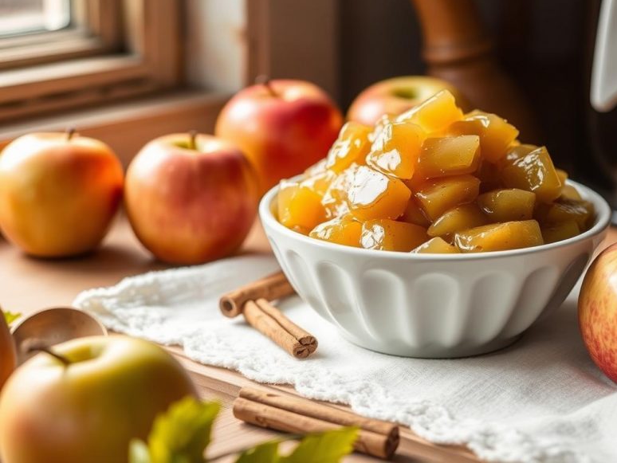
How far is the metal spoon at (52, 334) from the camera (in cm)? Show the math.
Edge pixels: (16, 364), (107, 331)
True span across the line of sight: about 4.8 cm
Apparent span = sqrt((107 - 16)^2 + (364 - 331)^2) = 97 px
Focal length: about 1800 px
Distance from the camera = focal length * true span / apparent span = 1800 * 4.8 / 97 = 89.1 cm
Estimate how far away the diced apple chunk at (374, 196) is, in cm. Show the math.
Edge pixels: (346, 193), (411, 193)
True span across the line of sight: about 3.2 cm
Apparent span = 411 - 346 = 65 px
Distance from the camera = focal length * true span / apparent span = 1800 * 3.2 / 65 = 88.6 cm
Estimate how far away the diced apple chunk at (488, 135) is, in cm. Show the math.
Edge pixels: (456, 121), (504, 156)
True span across the line of sight: about 3.0 cm
Apparent span = sqrt((504 - 456)^2 + (156 - 121)^2) = 59 px
Distance from the camera = focal length * true span / apparent span = 1800 * 3.0 / 59 = 91.5 cm
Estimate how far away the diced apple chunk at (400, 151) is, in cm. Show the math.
Edge pixels: (409, 123), (389, 174)
True span across the line of sight: about 2.7 cm
Apparent span = sqrt((409 - 389)^2 + (174 - 123)^2) = 55 px
Distance from the camera = focal length * true span / apparent span = 1800 * 2.7 / 55 = 88.4 cm
